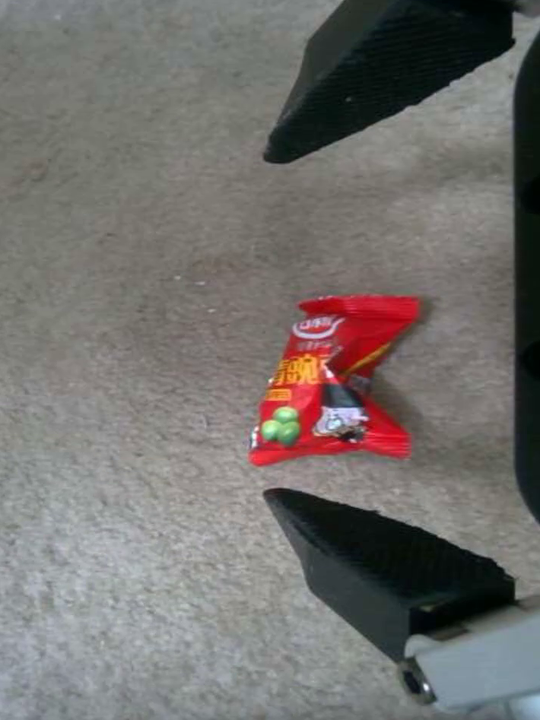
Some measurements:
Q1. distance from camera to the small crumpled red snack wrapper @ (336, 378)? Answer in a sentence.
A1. From the look of it, the small crumpled red snack wrapper @ (336, 378) is 13.8 centimetres from the camera.

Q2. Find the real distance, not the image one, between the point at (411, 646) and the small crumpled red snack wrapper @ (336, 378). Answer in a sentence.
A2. The segment joining the point at (411, 646) and the small crumpled red snack wrapper @ (336, 378) has a length of 8.5 centimetres.

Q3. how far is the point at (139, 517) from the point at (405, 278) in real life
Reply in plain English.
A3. Straight-line distance, the point at (405, 278) to the point at (139, 517): 14.2 centimetres.

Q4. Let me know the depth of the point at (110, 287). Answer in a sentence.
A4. Seen from the camera, the point at (110, 287) lies at a depth of 18.6 centimetres.

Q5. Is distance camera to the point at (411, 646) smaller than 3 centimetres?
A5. no

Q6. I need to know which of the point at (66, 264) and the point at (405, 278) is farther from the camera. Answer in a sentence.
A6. Of the point at (66, 264) and the point at (405, 278), the more distant from the viewpoint is the point at (66, 264).

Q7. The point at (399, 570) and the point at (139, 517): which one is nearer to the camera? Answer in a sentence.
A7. Measured from the camera, the closer of the point at (399, 570) and the point at (139, 517) is the point at (399, 570).

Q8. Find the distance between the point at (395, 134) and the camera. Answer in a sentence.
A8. The range from the camera to the point at (395, 134) is 16.5 centimetres.

